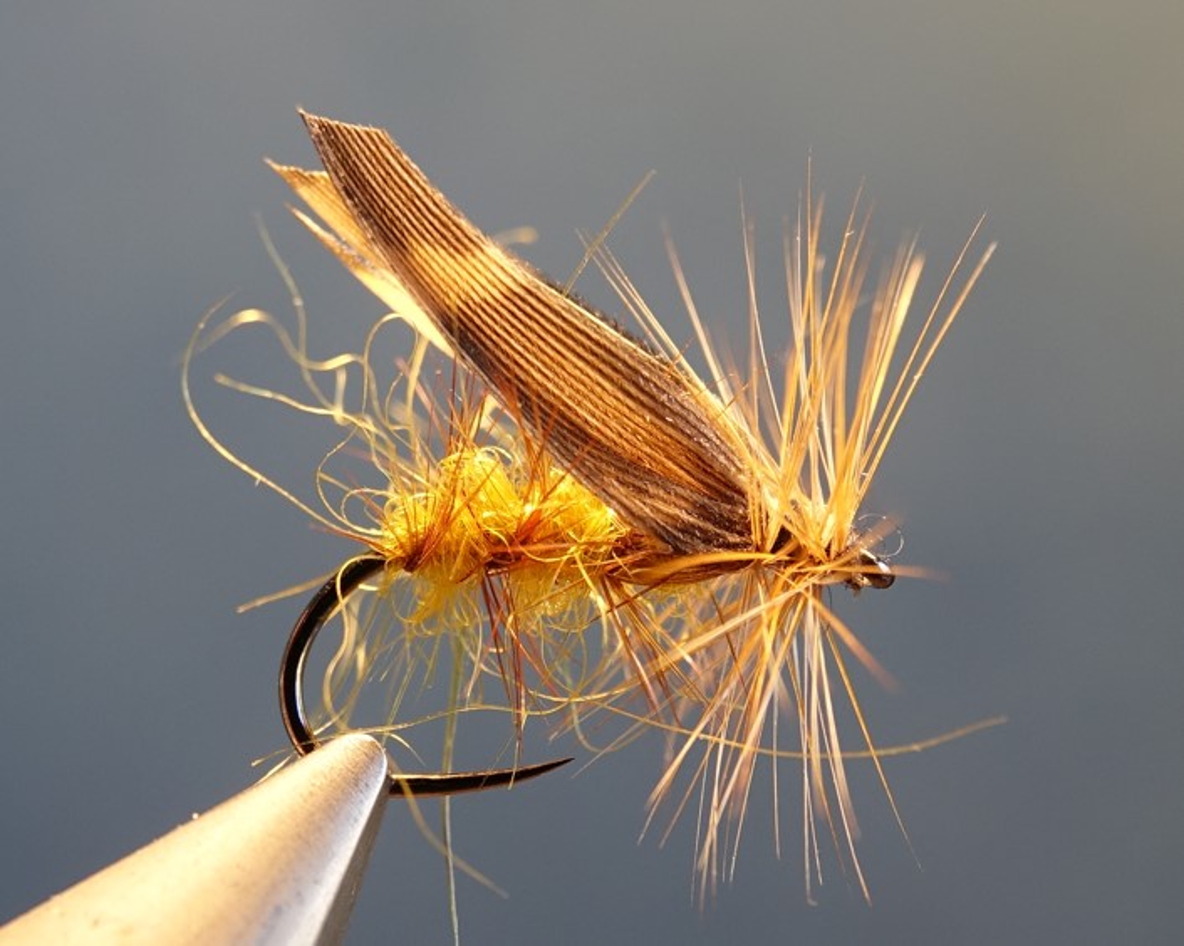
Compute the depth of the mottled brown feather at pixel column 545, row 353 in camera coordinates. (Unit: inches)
1.9
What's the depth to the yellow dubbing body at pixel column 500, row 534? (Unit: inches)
2.1
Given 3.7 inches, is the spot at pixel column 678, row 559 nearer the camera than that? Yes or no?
yes
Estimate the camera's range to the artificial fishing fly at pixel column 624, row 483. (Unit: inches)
1.9
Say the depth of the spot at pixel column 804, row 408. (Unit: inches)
2.0
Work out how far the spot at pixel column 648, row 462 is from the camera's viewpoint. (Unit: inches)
1.9
